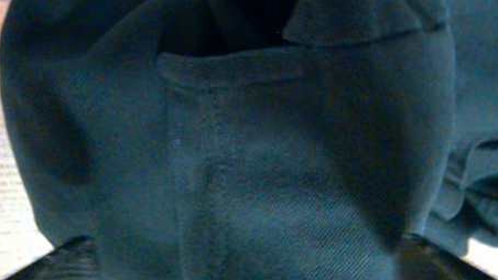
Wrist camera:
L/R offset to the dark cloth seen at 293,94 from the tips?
right 13 mm
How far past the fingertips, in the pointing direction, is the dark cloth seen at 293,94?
19 mm
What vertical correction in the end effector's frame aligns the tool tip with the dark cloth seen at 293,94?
up 38 mm
